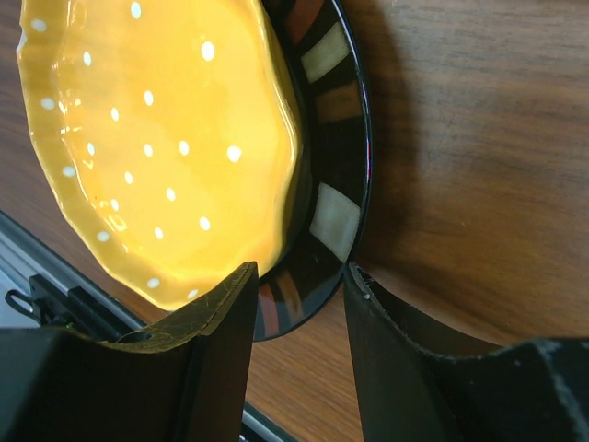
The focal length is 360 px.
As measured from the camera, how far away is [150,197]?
21.0 centimetres

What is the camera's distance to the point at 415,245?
0.523ft

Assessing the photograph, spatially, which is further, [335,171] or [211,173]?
[211,173]

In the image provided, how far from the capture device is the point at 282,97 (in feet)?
0.45

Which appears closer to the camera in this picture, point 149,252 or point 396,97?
point 396,97

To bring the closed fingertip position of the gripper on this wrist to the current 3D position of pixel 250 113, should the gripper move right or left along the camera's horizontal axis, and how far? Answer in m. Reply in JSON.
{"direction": "left", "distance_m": 0.020}

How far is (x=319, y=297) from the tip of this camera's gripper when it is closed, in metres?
0.03

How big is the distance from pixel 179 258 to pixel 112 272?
2.02 inches

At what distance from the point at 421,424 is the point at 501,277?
0.339 ft

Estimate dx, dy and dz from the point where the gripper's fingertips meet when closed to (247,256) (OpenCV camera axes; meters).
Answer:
(-0.026, -0.003, 0.034)

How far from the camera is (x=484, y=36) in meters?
0.12

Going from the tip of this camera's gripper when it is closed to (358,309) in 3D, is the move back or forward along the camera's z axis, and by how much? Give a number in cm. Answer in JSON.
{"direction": "back", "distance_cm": 4.2}

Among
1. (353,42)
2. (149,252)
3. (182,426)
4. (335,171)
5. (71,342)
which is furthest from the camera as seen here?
(149,252)

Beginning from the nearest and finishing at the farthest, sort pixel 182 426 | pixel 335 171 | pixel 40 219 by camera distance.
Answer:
1. pixel 182 426
2. pixel 335 171
3. pixel 40 219

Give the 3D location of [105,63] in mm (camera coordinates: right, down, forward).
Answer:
(-106, -88, 193)

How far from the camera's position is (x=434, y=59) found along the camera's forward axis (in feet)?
0.44

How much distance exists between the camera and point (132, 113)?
195 millimetres

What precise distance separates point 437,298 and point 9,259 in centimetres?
52.8

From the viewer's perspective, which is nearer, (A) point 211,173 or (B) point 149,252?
(A) point 211,173

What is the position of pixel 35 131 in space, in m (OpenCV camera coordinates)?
(-0.167, -0.060, 0.224)

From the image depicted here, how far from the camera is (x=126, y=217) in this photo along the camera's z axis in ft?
0.75

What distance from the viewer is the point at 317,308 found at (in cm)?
16.9

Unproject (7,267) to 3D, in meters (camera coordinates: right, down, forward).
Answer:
(-0.388, 0.054, 0.472)

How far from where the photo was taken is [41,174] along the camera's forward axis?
1.131 feet

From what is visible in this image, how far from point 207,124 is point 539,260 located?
15.1 centimetres

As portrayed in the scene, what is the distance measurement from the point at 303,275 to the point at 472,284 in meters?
0.07

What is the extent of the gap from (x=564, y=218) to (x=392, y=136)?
0.228ft
